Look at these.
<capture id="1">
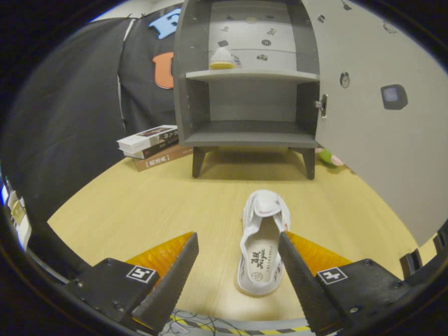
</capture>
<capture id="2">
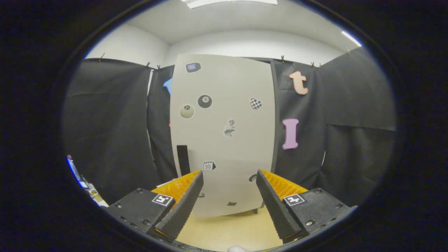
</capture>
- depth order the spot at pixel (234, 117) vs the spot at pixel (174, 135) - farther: The spot at pixel (234, 117)
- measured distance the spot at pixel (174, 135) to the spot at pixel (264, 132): 274 mm
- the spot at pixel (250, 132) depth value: 351 mm
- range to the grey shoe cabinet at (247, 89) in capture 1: 543 mm
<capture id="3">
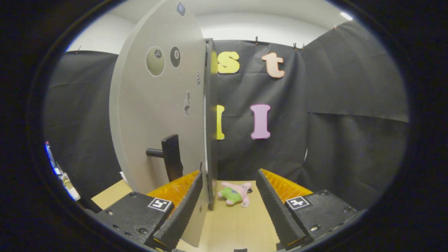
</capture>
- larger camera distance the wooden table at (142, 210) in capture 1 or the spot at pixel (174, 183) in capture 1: The spot at pixel (174, 183) in capture 1
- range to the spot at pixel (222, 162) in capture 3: 1013 mm
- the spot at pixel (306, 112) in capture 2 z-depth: 848 mm
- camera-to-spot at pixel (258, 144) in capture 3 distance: 974 mm
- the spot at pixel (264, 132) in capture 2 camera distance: 367 mm
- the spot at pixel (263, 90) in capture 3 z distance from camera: 905 mm
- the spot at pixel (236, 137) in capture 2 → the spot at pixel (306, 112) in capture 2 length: 872 mm
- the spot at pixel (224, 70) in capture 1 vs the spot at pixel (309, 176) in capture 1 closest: The spot at pixel (224, 70) in capture 1
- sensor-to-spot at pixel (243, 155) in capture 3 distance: 996 mm
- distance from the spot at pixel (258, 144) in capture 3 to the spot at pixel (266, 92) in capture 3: 471 mm
